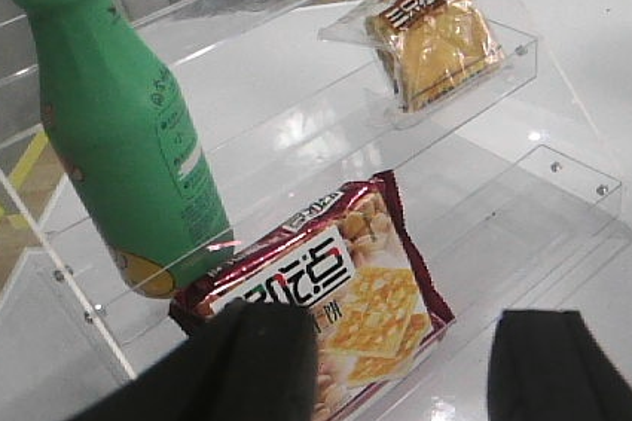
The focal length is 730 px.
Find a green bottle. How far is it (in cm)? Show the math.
Position in the image: (115, 116)
Opposite edges: (41, 123), (162, 62)
Span in pixels = sqrt((162 - 41)**2 + (123 - 62)**2) = 136 px
Real span ~ 6.2 cm
Depth = focal length * real span / span in pixels = 730 * 6.2 / 136 = 33.3 cm
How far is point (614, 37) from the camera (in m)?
0.758
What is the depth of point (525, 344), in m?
0.101
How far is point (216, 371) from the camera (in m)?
0.091
